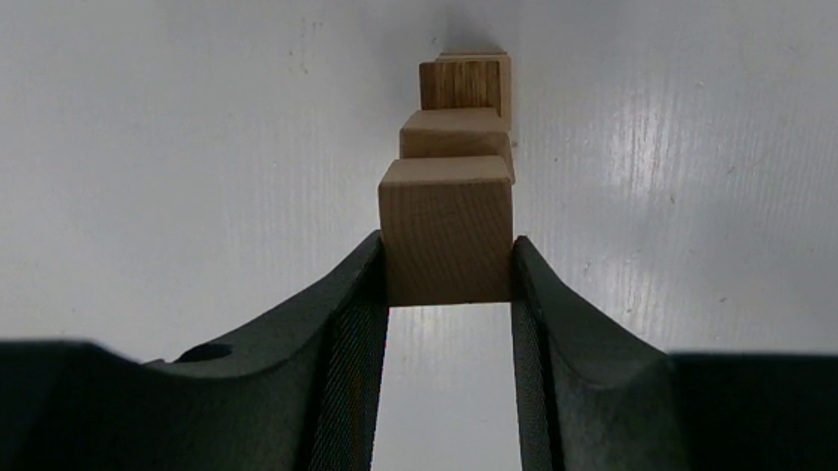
width of the plain wooden cube @ x=445, y=206? -> 3.0 cm
Estimate the distance between the camera and the plain wooden cube @ x=445, y=206. -> 13.4 cm
